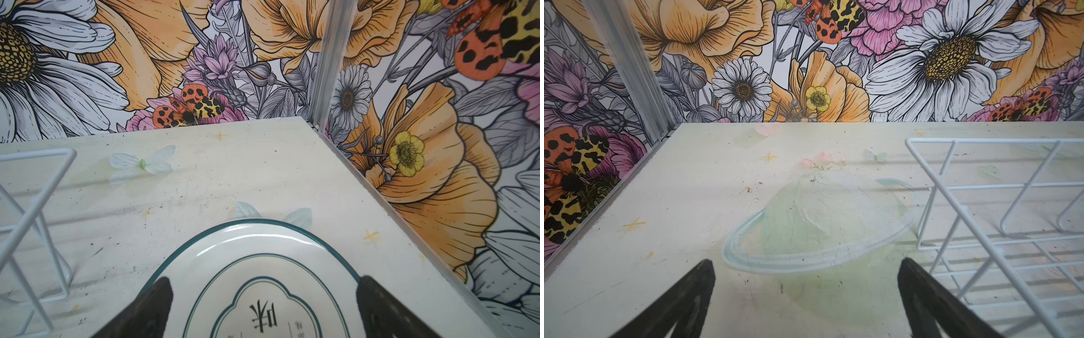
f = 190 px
1. In the direction the gripper is pointing, how far off is the white plate at (263, 243)?
7 centimetres
2. Is my end effector aligned on the white plate at (263, 243) inside 2 centimetres?
No
